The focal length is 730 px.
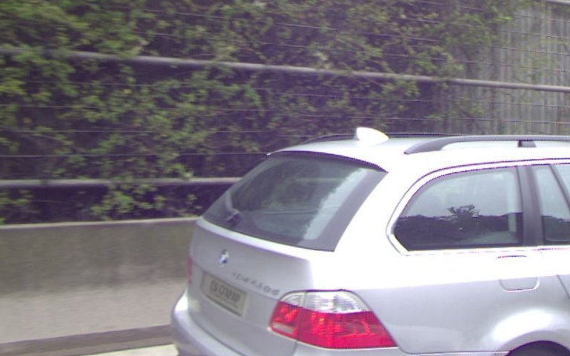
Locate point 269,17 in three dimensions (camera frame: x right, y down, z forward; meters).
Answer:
(-0.13, -1.43, 6.73)

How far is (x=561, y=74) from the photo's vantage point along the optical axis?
887cm

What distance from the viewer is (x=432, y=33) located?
7.66m

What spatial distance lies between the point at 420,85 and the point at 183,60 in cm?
274

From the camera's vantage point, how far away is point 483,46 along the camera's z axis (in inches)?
322

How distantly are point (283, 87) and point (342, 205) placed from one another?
172 inches

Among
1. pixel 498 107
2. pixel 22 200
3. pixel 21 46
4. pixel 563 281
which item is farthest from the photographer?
pixel 498 107

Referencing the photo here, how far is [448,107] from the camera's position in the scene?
805 cm

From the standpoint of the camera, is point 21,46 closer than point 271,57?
Yes

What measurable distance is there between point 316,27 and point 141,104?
74.3 inches

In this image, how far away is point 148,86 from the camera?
620 centimetres

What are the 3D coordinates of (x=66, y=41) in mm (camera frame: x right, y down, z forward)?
(-1715, -1039, 5876)

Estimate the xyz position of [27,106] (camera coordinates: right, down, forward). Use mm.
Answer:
(-1990, -539, 5831)

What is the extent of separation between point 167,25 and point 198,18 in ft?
1.13

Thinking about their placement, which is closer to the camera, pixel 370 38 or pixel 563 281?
pixel 563 281

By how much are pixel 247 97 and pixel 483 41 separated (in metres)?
3.22

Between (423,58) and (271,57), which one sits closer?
(271,57)

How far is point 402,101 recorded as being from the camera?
24.8ft

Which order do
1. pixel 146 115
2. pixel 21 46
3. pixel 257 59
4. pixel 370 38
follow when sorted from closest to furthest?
1. pixel 21 46
2. pixel 146 115
3. pixel 257 59
4. pixel 370 38

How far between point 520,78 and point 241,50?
342 cm

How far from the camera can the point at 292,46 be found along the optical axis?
6.82 m

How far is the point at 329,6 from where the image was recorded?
720 centimetres

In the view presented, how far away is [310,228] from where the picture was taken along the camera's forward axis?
8.40 feet
